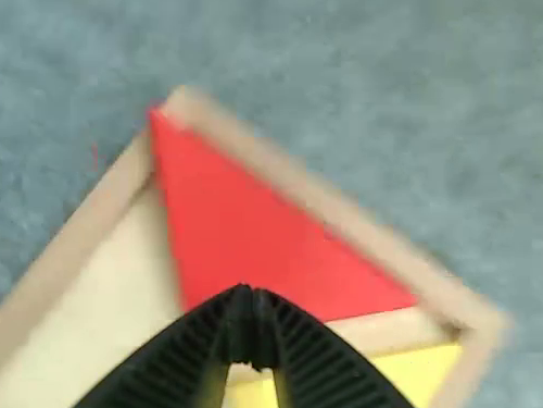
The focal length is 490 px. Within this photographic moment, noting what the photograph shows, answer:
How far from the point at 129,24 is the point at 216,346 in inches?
4.06

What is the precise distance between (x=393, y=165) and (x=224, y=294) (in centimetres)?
7.1

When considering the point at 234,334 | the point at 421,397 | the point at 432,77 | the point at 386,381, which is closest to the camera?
the point at 386,381

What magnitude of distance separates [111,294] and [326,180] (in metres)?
0.071

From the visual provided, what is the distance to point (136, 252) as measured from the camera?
14.0cm

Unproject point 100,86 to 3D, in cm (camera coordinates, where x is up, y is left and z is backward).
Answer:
(3.5, 5.1, -14.8)

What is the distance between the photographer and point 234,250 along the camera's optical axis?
0.454 feet

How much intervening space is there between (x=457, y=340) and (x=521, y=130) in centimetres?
7.2

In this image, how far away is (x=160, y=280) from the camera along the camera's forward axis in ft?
0.459

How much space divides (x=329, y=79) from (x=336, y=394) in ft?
0.331

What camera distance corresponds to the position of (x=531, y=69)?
164mm

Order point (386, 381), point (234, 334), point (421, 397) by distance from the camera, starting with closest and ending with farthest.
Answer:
point (386, 381) → point (234, 334) → point (421, 397)

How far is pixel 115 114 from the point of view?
148 mm

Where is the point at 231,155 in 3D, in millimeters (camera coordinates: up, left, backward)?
(14, 11, -142)

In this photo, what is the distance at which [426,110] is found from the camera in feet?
0.518

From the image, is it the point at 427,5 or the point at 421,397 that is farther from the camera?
the point at 427,5

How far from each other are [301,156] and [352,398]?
8.2cm

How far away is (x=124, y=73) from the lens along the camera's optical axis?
14.9 centimetres

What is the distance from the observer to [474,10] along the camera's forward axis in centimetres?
16.5

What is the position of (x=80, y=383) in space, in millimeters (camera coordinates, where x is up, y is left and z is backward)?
(-49, 52, -135)

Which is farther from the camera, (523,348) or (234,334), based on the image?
(523,348)

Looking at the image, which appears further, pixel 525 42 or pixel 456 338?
pixel 525 42

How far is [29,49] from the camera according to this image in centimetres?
14.7
